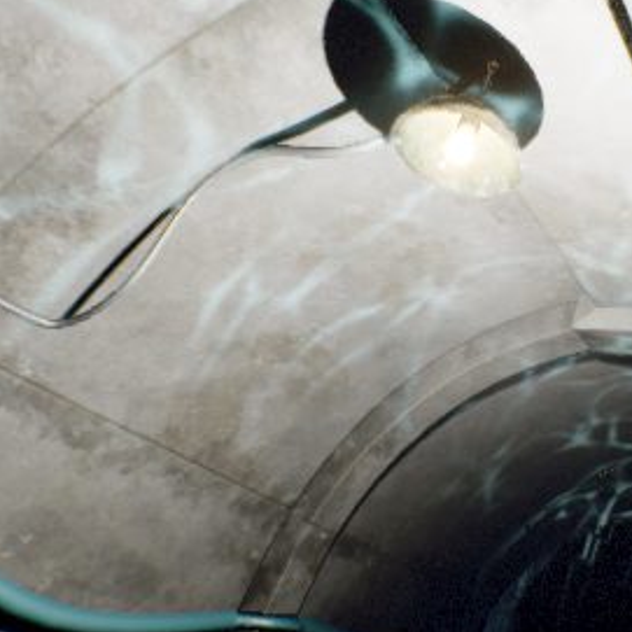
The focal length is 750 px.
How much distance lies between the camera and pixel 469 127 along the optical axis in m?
2.57

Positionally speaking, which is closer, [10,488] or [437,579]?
[10,488]

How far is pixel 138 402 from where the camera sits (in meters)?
4.15

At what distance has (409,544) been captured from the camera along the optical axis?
5.75 metres

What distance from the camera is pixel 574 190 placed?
3264 millimetres

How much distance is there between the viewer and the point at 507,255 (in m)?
4.09

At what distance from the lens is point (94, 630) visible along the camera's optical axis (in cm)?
403

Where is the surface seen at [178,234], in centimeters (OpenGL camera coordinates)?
(-62, 40, -381)

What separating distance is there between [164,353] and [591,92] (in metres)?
2.52

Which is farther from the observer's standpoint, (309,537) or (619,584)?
(619,584)

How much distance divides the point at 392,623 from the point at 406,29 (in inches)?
180

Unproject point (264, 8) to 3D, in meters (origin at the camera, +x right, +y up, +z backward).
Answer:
(-0.18, 1.23, -3.04)

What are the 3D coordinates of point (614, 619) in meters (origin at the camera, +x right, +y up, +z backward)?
(3.82, -3.88, -9.10)

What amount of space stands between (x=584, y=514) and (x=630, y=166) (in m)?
4.66

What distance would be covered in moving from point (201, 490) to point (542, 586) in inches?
214

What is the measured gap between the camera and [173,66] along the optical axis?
3253 mm

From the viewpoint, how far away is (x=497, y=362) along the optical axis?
15.0 feet

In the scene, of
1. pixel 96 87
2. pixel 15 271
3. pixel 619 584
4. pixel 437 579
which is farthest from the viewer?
pixel 619 584

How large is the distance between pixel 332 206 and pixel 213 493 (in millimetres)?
1841

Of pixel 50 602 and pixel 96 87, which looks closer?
pixel 96 87

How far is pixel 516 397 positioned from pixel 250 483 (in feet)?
6.33

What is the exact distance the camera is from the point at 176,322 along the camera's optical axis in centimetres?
407

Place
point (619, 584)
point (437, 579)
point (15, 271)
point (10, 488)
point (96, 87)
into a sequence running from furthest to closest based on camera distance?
1. point (619, 584)
2. point (437, 579)
3. point (10, 488)
4. point (15, 271)
5. point (96, 87)
